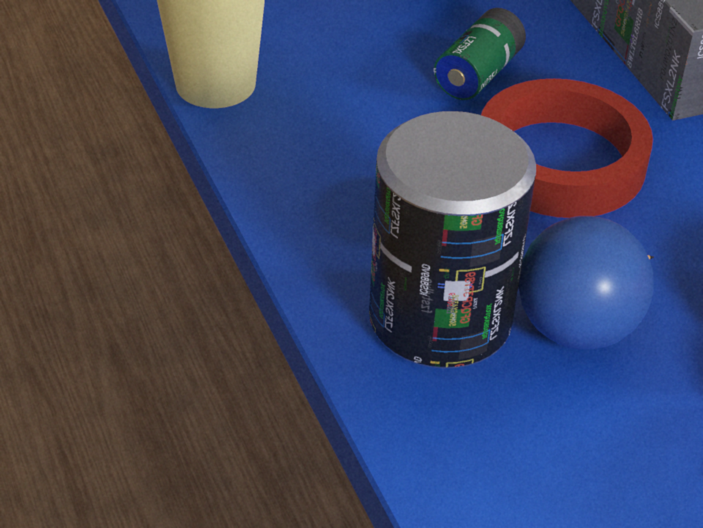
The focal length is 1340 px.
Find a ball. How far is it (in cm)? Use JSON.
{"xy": [586, 282], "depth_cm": 63.7}
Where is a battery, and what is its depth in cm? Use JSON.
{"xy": [480, 53], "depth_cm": 81.7}
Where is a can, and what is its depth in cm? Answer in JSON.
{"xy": [449, 237], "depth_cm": 60.5}
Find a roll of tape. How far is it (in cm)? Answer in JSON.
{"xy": [592, 116], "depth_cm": 80.8}
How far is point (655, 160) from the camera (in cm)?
79.6
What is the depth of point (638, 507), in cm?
61.3
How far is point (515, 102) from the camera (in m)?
0.795
